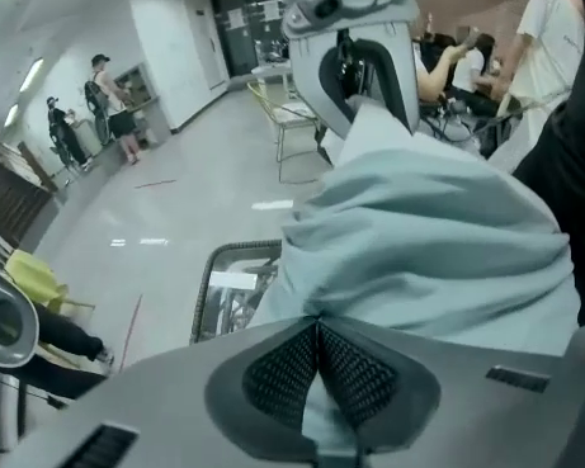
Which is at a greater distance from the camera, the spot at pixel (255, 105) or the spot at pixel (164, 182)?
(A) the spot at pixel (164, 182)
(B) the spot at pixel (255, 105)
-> (B) the spot at pixel (255, 105)
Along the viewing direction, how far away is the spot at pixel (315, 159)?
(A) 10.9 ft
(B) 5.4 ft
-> (B) 5.4 ft
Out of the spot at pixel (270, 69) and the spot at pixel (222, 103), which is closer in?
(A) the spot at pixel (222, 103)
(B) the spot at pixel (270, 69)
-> (B) the spot at pixel (270, 69)
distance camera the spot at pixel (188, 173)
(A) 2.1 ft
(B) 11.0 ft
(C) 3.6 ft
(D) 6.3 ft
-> (D) 6.3 ft
